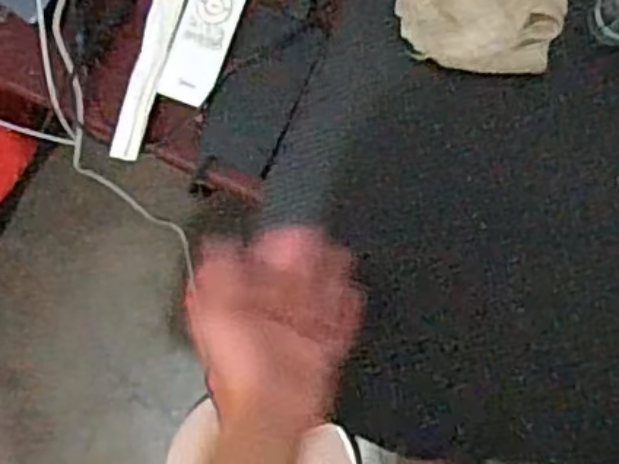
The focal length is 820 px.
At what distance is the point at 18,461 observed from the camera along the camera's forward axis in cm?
132.9

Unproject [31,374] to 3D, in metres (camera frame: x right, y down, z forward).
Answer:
(-0.468, 0.239, 1.371)

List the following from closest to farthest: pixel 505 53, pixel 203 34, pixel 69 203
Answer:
pixel 505 53, pixel 203 34, pixel 69 203

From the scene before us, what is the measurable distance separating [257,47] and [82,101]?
16.8cm

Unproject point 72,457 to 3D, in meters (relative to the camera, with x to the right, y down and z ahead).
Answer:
(-0.377, 0.357, 1.305)

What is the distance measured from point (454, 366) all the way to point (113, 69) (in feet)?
1.334

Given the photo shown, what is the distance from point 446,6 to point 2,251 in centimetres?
98.6

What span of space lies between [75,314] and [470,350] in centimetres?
84.2

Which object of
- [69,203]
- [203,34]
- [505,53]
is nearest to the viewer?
[505,53]

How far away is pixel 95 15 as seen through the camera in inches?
28.44

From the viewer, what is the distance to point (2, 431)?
4.456 feet

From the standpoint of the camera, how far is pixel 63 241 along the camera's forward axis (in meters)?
1.345

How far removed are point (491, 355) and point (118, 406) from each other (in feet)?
2.552

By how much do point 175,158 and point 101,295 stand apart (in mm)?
700

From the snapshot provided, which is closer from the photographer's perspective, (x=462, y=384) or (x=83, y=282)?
(x=462, y=384)

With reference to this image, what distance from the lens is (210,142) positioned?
28.77 inches

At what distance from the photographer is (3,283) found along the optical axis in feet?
4.376

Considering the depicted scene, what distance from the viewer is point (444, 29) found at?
57.5 cm

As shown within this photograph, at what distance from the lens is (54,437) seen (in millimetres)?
1320

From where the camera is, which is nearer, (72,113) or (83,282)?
(72,113)

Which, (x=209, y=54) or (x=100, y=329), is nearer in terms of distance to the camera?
(x=209, y=54)

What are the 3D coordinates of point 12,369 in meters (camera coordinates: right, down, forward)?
(-0.497, 0.230, 1.360)

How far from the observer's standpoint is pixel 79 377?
4.558 feet
